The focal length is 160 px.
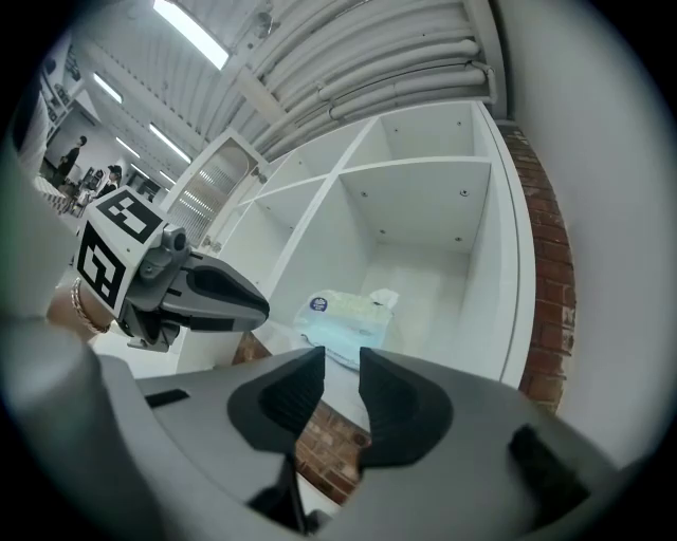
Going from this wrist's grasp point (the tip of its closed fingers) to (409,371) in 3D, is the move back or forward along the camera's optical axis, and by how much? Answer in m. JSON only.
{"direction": "back", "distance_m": 0.042}

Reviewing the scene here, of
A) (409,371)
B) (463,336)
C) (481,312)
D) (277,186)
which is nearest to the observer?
(409,371)

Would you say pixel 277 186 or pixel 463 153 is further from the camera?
pixel 277 186

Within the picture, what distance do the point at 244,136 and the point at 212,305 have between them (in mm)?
2917

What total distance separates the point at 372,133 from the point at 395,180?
0.784 feet

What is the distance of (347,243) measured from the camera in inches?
14.03

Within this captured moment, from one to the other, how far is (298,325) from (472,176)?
323 mm

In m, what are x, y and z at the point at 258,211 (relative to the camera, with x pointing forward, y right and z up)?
(0.566, -0.322, 0.227)

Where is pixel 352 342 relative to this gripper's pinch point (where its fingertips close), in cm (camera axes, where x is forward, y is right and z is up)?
(5.6, 2.0, -2.6)

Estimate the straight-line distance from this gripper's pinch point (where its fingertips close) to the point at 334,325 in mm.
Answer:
80

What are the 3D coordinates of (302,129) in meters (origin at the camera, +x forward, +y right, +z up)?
(1.090, -0.334, 1.206)

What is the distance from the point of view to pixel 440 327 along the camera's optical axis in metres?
0.302

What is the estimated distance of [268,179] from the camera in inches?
31.87

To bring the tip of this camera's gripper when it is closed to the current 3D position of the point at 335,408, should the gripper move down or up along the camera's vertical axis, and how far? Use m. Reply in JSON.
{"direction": "down", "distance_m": 0.070}

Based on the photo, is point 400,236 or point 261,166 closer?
point 400,236

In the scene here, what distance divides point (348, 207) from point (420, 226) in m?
0.165

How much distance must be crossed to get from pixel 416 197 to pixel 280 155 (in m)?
1.871

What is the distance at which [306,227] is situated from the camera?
25.9cm

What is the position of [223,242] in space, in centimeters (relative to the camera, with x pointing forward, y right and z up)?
(70.3, -59.7, 14.0)

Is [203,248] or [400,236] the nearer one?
[400,236]

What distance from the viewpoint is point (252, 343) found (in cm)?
66.2

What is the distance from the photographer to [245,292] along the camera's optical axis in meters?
0.161

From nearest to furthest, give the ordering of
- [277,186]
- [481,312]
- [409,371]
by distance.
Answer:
[409,371]
[481,312]
[277,186]

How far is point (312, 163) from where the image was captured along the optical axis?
2.161 ft

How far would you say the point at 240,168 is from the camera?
0.685m

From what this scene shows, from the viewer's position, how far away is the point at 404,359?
7.9cm

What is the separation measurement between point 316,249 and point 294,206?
0.272 metres
